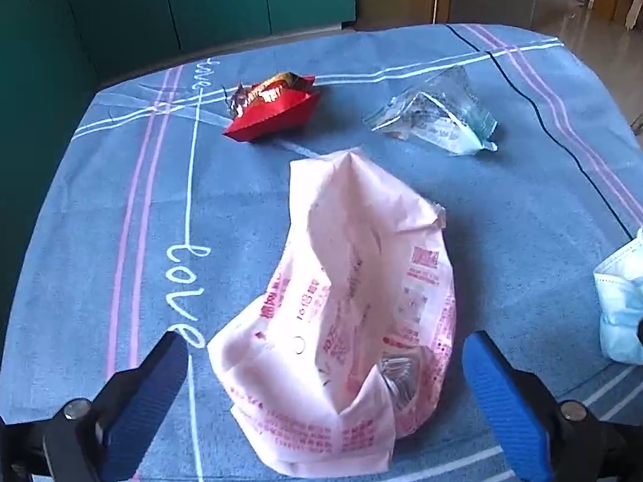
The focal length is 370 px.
Prompt: If you put the bag at <333, 367> next to the red snack wrapper on a table, which would be longer?
Response: the bag

Prompt: Tell me if the bag at <333, 367> is up or down from the red snack wrapper in this photo.
Response: down

Prompt: If a person carried the red snack wrapper to the bag at <333, 367>, would they be moving it farther from the camera or closer to the camera?
Response: closer

